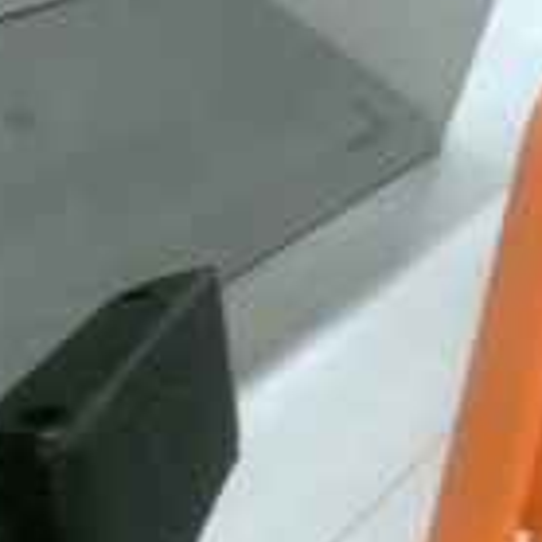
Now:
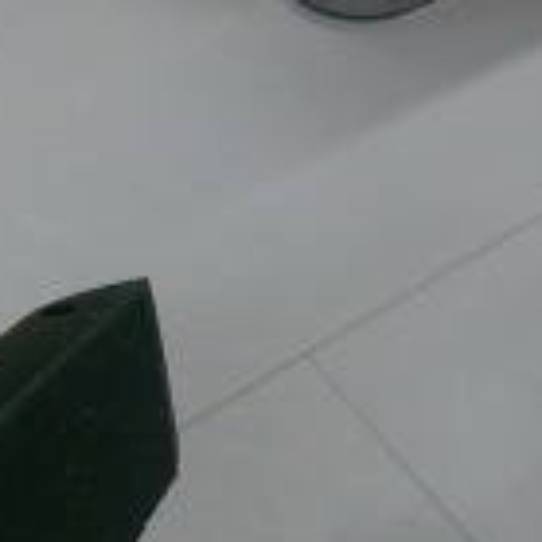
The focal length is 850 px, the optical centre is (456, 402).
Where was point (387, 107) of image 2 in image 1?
out of view
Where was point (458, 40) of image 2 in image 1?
out of view
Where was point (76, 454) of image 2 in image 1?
on the gripper
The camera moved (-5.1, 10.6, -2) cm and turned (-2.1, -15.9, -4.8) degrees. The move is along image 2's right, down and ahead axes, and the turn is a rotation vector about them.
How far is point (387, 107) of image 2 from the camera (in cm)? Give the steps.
Same point in image 1: out of view, so can't triangulate
Depth by eye: about 20.4 cm
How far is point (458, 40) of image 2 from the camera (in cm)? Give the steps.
Same point in image 1: out of view, so can't triangulate
Depth by eye: about 22.0 cm
